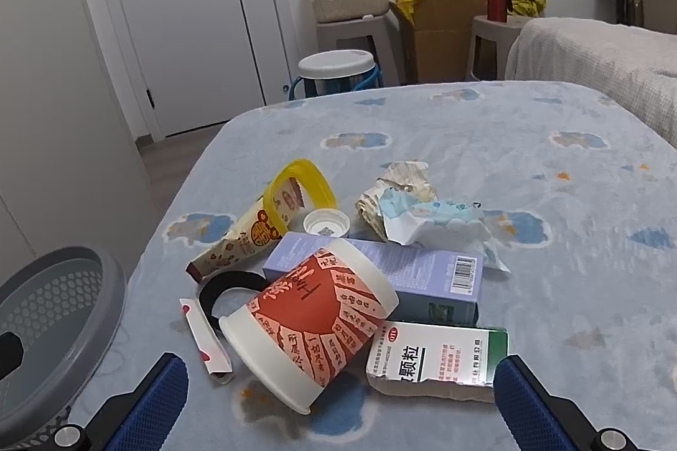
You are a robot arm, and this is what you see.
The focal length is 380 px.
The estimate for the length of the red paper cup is 80 millimetres.
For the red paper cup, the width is 56 millimetres.
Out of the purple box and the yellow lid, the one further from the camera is the yellow lid.
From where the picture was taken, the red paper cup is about 184 millimetres away.
